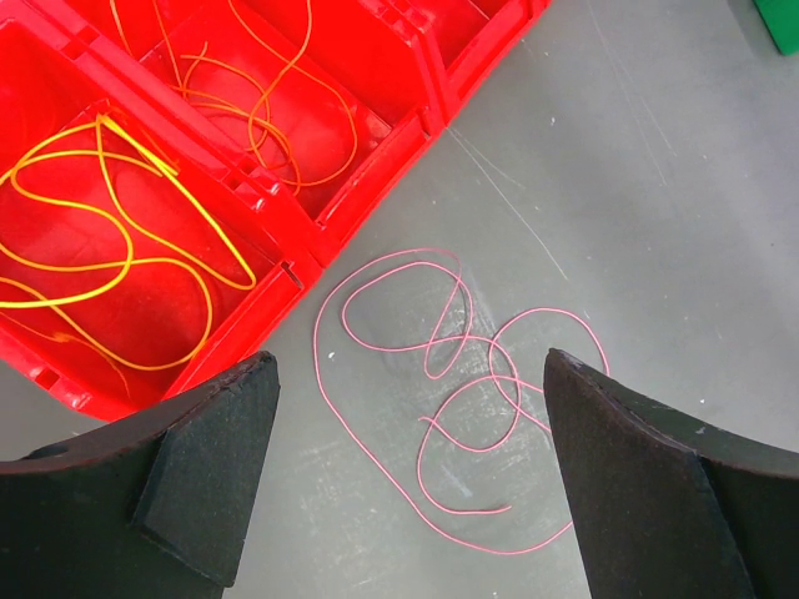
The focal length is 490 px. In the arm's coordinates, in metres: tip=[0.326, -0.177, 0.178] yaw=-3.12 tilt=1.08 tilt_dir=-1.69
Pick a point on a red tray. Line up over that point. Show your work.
Red tray: at (406, 63)
Spot straight below the gripper: (347, 378)
Offset right in the image ≈ 0.021 m
Offset up in the image ≈ 0.171 m
Image right, in the arm's axes = (cos(yaw), sin(yaw)) = (cos(-3.12), sin(-3.12)) = (-1.000, -0.022)
Image up, in the arm's axes = (-sin(yaw), cos(yaw)) = (0.022, -1.000)
Move = offset right × image right + offset up × image up = 0.021 × (-1.000, -0.022) + 0.171 × (0.022, -1.000) = (-0.017, -0.171) m
New position = tip + move = (0.326, -0.177) + (-0.017, -0.171) = (0.309, -0.348) m
Distance to move = √((-0.017)² + (-0.171)²) = 0.172 m
Lined up before moving (within 0.02 m)? 0.172 ≥ 0.02, so no
